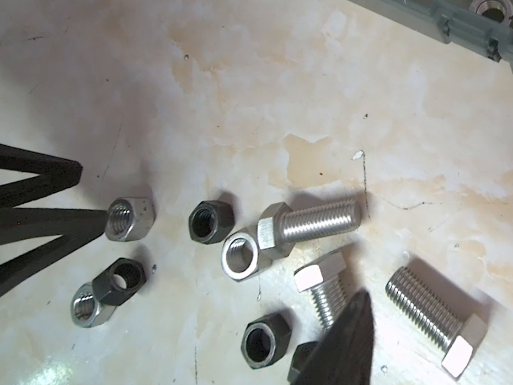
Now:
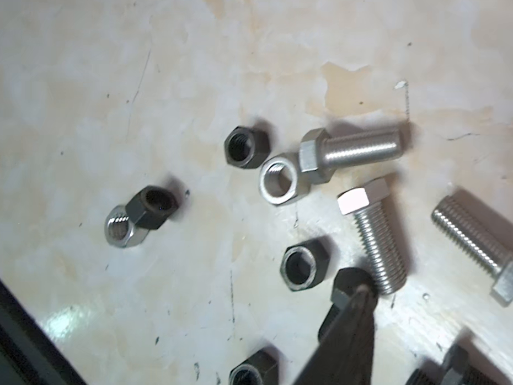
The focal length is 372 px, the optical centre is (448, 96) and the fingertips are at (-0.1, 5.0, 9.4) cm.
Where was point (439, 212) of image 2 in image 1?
[393, 284]
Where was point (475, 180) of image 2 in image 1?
[429, 248]
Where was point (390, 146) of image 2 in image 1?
[345, 219]
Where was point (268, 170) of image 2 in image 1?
[230, 246]
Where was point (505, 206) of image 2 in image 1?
[457, 274]
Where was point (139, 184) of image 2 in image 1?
[108, 259]
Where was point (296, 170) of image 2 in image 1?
[256, 245]
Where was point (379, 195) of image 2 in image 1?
[336, 270]
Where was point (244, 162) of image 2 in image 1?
[207, 237]
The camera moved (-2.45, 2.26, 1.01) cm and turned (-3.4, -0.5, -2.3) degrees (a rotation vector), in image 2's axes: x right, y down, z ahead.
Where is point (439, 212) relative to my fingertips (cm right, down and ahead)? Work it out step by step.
Same point in image 1: (393, 284)
Lens distortion: small
With the camera's turn undone = (393, 284) rotated by (3.4, 0.5, 2.3) degrees = (391, 255)
Parallax in x = 391 - 439 = -48 px
Pixels from centre = 391 - 448 = -57 px
Depth = (focal length × move right - pixels from centre × move ahead) / parallax = (372 × (-2.45) - (-57) × 1.01) / (-48) = (-911.4 - (-57.57)) / (-48) = -853.83 / (-48) = 17.8 cm
Right of the camera ≈ -0.4 cm
Down from the camera ≈ 5.2 cm
Offset = (right, down, depth) - fingertips = (-0.4, 5.2, 17.8) - (-0.1, 5.0, 9.4) = (-0.3, 0.2, 8.4) cm
Would the fingertips close on that exact spot? no
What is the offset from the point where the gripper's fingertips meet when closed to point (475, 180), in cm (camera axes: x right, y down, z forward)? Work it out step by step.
Same point in image 1: (429, 248)
Lens distortion: small
With the camera's turn undone = (429, 248) rotated by (3.4, 0.5, 2.3) degrees = (427, 222)
Parallax in x = 427 - 475 = -48 px
Pixels from centre = 427 - 448 = -21 px
Depth = (focal length × move right - pixels from centre × move ahead) / parallax = (372 × (-2.45) - (-21) × 1.01) / (-48) = (-911.4 - (-21.21)) / (-48) = -890.19 / (-48) = 18.5 cm
Right of the camera ≈ 1.3 cm
Down from the camera ≈ 3.9 cm
Offset = (right, down, depth) - fingertips = (1.3, 3.9, 18.5) - (-0.1, 5.0, 9.4) = (1.4, -1.1, 9.1) cm
Would the fingertips close on that exact spot? no
